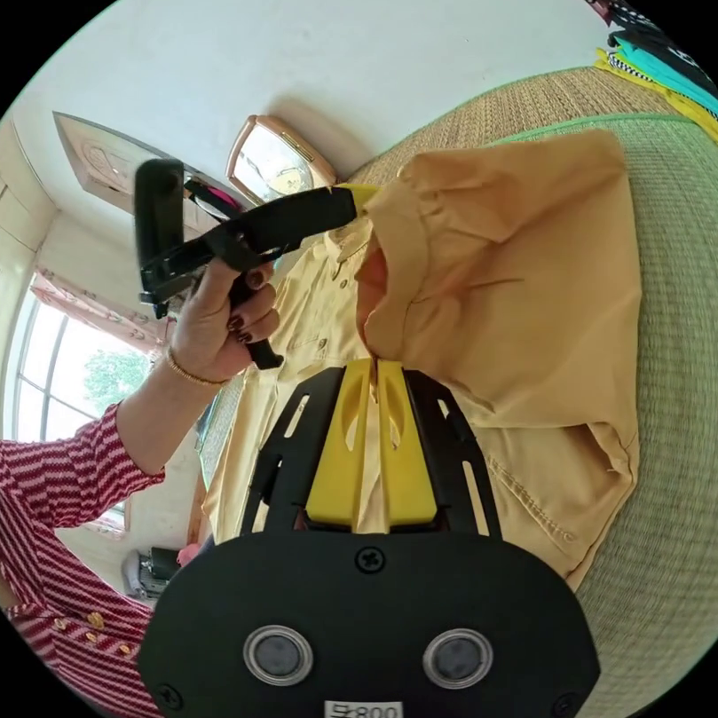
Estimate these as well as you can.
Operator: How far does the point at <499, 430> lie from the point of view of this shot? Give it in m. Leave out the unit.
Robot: 0.13
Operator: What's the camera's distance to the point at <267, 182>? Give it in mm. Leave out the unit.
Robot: 721
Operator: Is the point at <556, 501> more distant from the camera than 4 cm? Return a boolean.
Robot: true
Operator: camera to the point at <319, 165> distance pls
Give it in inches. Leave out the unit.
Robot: 23
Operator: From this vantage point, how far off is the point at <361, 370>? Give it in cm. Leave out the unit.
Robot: 11
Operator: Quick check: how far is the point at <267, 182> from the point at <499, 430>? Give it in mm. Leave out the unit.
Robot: 979
